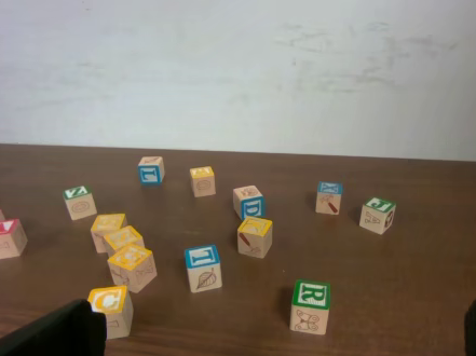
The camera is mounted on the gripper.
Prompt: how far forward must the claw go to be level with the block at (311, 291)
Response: 16.2 cm

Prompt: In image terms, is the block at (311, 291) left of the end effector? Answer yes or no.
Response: no

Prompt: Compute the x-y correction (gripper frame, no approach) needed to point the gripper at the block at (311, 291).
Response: right by 3.6 cm and down by 12.7 cm

